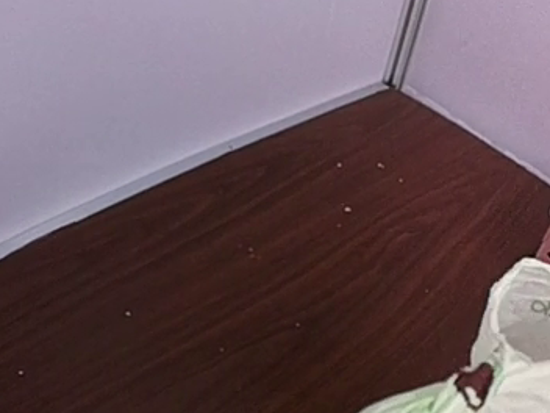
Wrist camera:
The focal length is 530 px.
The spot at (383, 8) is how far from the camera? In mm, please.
around 786 millimeters

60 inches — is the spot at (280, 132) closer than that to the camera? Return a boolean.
true

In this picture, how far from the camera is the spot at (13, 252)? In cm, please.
around 48.3 centimeters

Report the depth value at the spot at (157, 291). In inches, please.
around 18.7 inches

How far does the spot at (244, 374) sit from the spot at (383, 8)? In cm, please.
around 61.4 centimeters

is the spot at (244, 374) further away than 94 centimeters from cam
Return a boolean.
false

